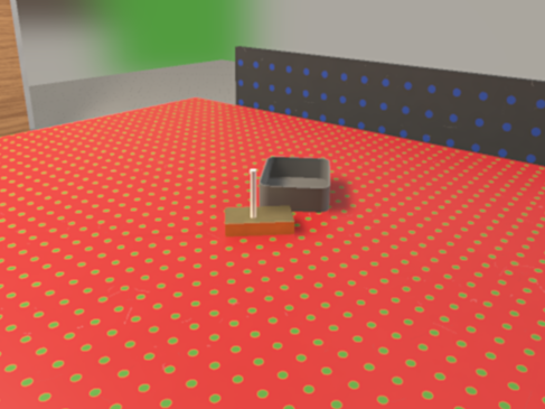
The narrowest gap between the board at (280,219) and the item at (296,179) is 2cm.
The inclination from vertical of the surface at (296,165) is 0 deg.
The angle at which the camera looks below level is 24 deg.
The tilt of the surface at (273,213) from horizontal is 0 deg.
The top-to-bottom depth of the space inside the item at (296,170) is 3cm.
